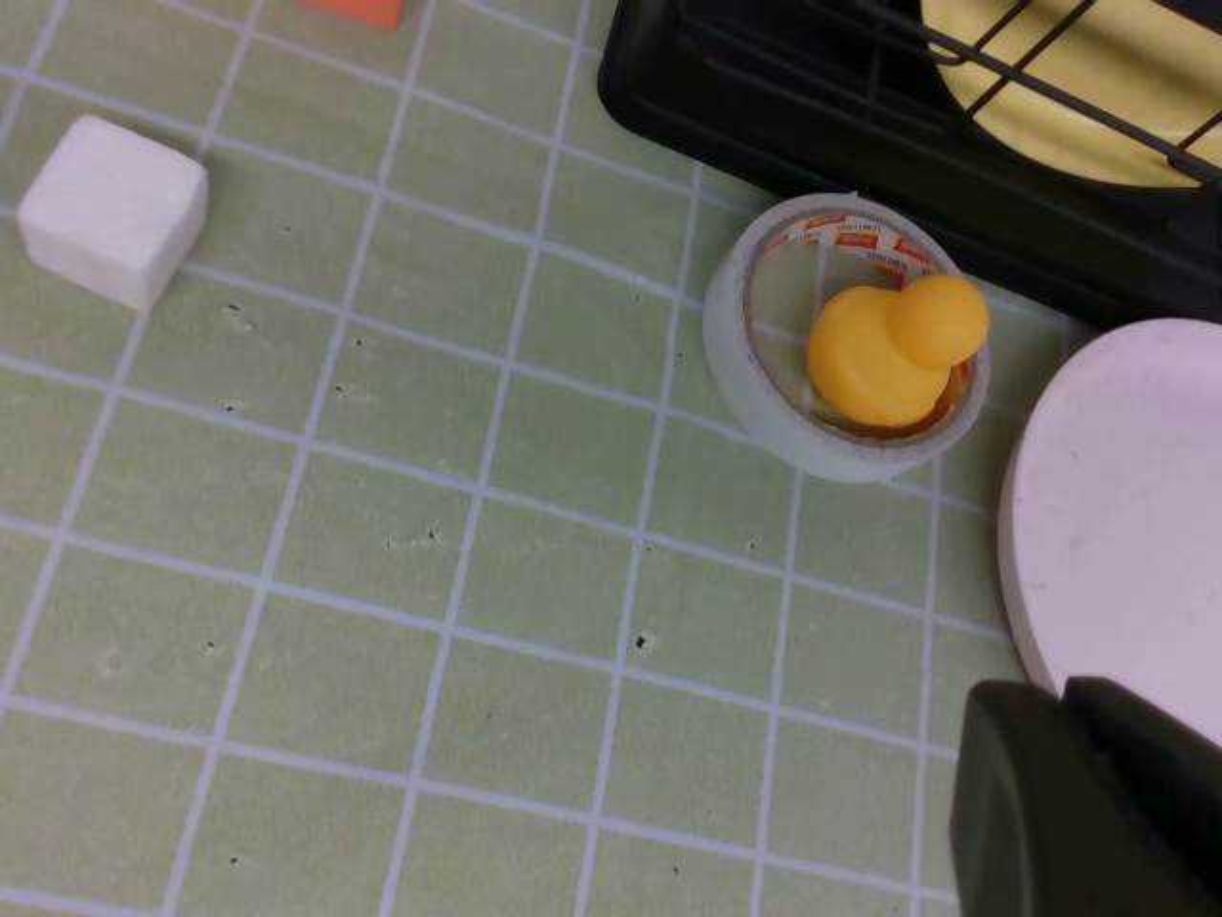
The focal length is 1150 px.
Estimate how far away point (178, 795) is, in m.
0.248
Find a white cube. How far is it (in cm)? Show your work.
Location: (111, 207)
Edge pixels: (76, 284), (148, 140)
Apparent span = sqrt((148 - 76)**2 + (284 - 140)**2) = 161 px
Actual span ~ 3.8 cm
Distance = focal length * actual span / apparent span = 1150 * 3.8 / 161 = 27.1 cm
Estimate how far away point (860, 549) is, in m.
0.324
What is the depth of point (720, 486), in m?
0.317
